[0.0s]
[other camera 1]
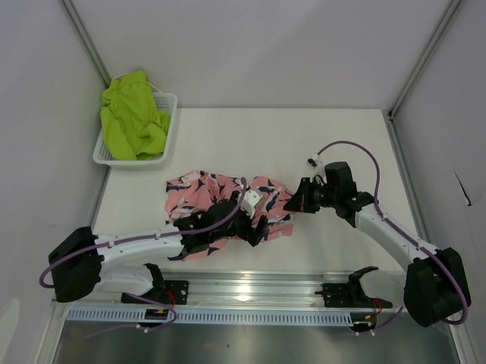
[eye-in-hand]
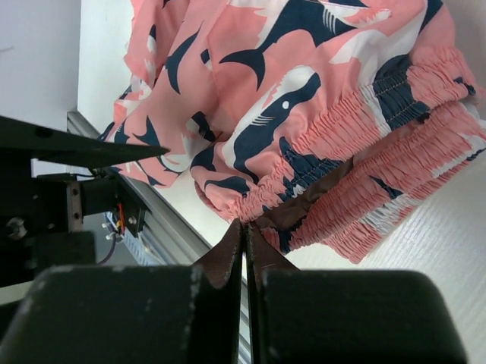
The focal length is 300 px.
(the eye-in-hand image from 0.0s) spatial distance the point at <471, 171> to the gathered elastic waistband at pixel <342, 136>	9.8 cm
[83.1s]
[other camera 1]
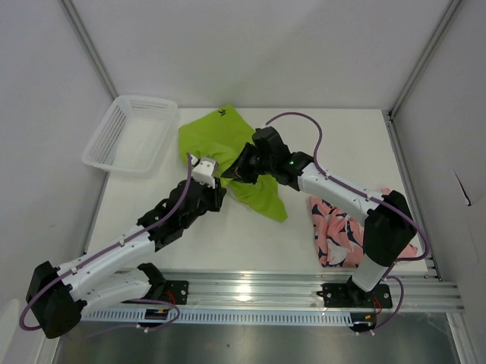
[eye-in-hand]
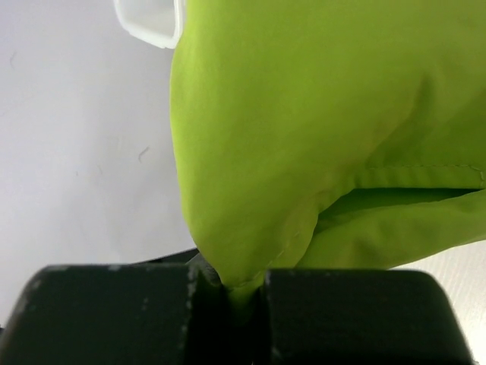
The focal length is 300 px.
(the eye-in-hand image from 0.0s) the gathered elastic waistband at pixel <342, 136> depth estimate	16.1 cm
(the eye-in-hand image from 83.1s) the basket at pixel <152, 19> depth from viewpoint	51.8 cm
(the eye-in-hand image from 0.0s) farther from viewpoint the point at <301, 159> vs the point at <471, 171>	The point at <471, 171>
